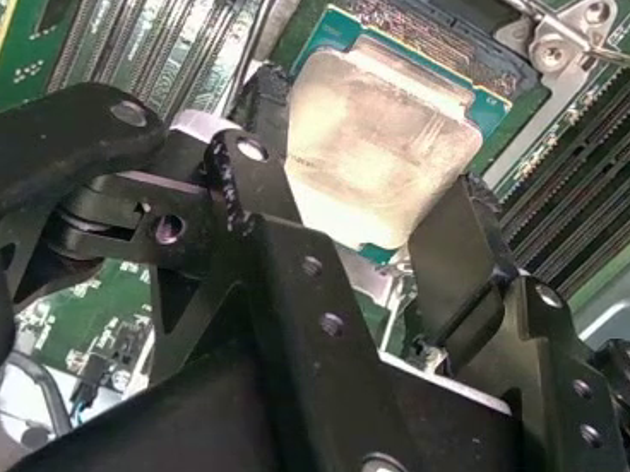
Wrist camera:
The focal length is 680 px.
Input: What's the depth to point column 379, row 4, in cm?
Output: The z-distance from the camera to point column 379, row 4 is 15.2 cm.
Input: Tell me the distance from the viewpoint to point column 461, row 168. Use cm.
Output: From the lens, point column 461, row 168 is about 14.9 cm away.
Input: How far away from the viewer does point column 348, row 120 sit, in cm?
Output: The depth of point column 348, row 120 is 14.2 cm.
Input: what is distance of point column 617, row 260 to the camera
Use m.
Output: Relative to the camera, point column 617, row 260 sits at a depth of 0.199 m.
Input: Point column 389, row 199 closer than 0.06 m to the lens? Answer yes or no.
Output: No.
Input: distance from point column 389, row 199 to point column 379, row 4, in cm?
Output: The estimated distance from point column 379, row 4 to point column 389, row 199 is 4.5 cm.
